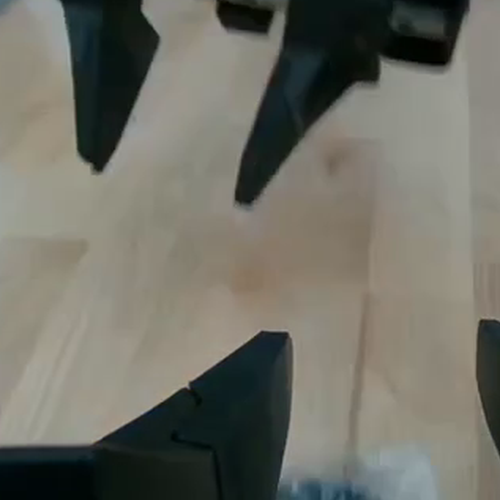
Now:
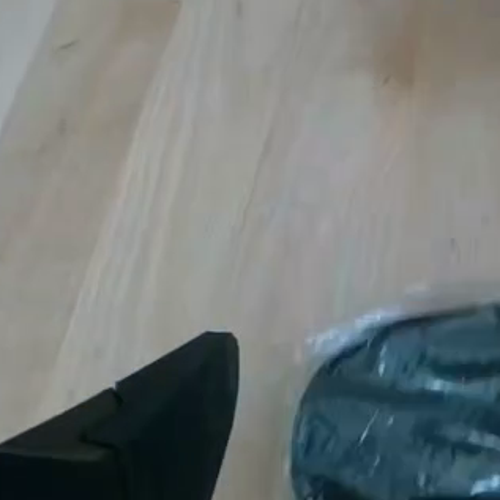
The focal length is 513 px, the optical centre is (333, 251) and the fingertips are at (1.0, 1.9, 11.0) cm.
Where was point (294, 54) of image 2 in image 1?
[169, 277]
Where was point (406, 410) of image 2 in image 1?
out of view
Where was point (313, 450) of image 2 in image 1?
out of view
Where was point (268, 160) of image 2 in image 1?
[136, 364]
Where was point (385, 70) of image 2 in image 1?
[239, 284]
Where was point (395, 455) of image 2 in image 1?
out of view
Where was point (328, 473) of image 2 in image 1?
out of view
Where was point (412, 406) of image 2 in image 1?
out of view
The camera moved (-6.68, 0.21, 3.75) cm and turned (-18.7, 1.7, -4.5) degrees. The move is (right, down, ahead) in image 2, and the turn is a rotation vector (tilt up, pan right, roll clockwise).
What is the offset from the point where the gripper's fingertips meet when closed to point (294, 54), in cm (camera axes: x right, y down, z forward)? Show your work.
In image 1: (169, 277)
Lens distortion: small
Corrected for the turn = (169, 277) rotated by (18.7, -1.7, 4.5) degrees = (150, 91)
Disparity in x = 150 − 294 = -144 px
Pixels from centre = 150 − 333 = -183 px
Depth = (focal length × move right − pixels from centre × move ahead) / disparity = (513 × (-6.68) − (-183) × 3.75) / (-144) = (-3426.84 − (-686.25)) / (-144) = -2740.59 / (-144) = 19.0 cm
Right of the camera = (x − centre x) × depth / focal length = (294 − 333) × 19.0 / 513 = -1.4 cm
Down from the camera = (y − centre y) × depth / focal length = (54 − 251) × 19.0 / 513 = -7.3 cm
From the fingertips = (right, down, depth) − fingertips = (-1.4, -7.3, 19.0) − (1.0, 1.9, 11.0) = (-2.4, -9.2, 8.0) cm
Between the fingers? no
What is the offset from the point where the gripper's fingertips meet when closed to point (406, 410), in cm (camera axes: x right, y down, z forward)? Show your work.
In image 1: out of view, so can't triangulate
Estimated depth ≈ 14.0 cm
Right of the camera = (x − centre x) × depth / focal length = (406 − 333) × 14.0 / 513 = 2.0 cm
Down from the camera = (y − centre y) × depth / focal length = (410 − 251) × 14.0 / 513 = 4.3 cm
From the fingertips = (right, down, depth) − fingertips = (2.0, 4.3, 14.0) − (1.0, 1.9, 11.0) = (1.0, 2.4, 3.0) cm
Between the fingers? no
